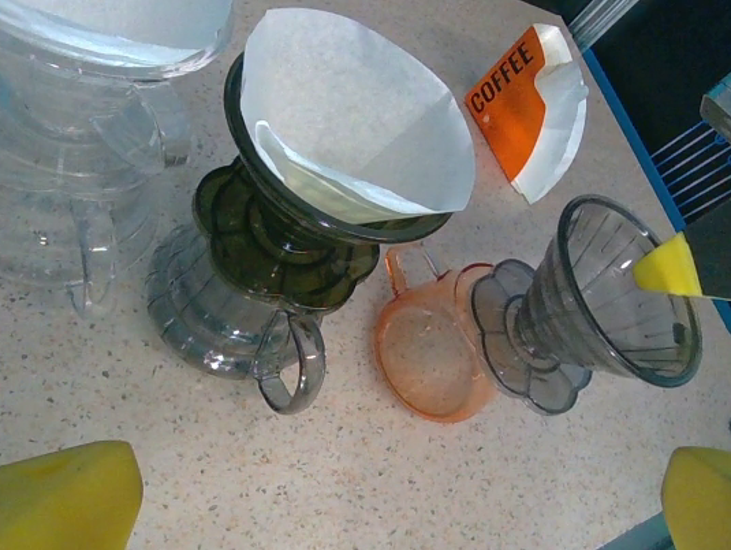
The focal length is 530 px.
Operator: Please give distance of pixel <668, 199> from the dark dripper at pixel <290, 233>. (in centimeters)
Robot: Around 73.0 cm, point to point.
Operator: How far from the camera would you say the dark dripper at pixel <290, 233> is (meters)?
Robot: Depth: 0.233 m.
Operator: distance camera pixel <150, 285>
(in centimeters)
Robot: Somewhere near 31.0 cm.
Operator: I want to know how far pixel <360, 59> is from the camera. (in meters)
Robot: It's 0.235 m away.
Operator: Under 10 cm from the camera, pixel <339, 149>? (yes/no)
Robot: No
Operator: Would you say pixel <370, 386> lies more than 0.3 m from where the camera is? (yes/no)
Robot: Yes
